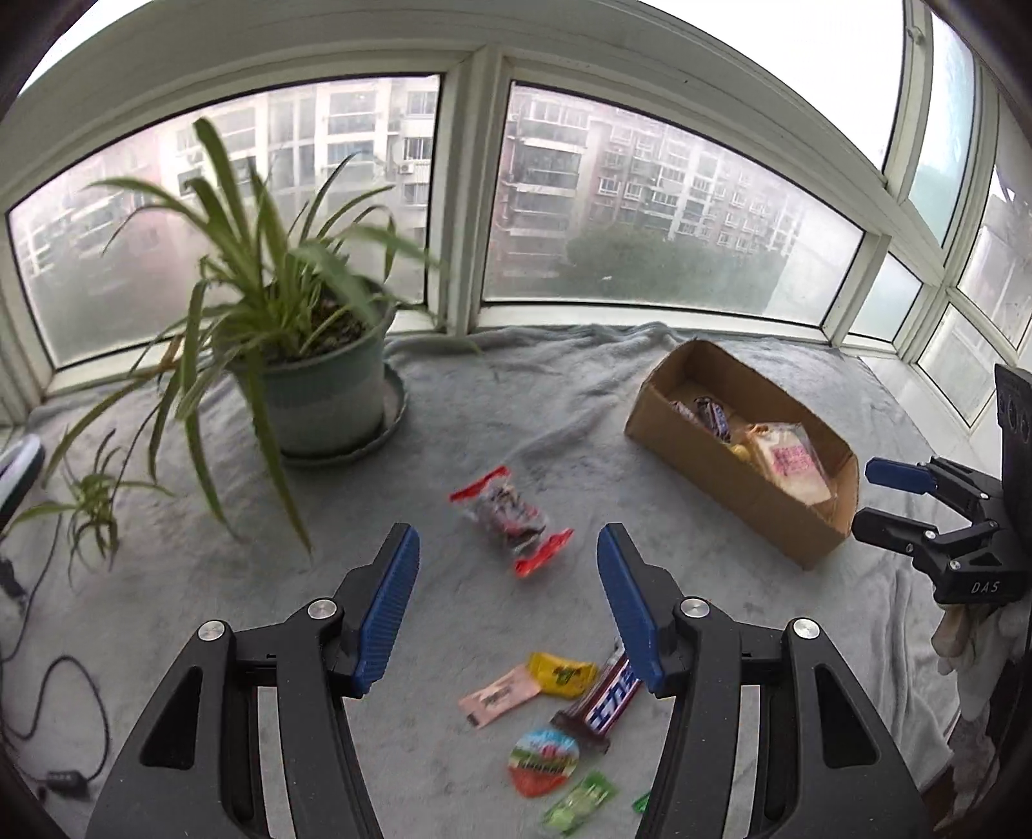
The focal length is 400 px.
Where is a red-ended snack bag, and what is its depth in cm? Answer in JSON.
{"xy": [492, 502], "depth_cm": 28.1}
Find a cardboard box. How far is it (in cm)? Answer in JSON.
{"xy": [696, 368], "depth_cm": 45.0}
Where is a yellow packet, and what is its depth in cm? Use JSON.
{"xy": [560, 677], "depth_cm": 21.0}
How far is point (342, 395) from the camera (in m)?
0.267
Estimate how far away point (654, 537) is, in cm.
30.2
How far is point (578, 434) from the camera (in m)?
0.370
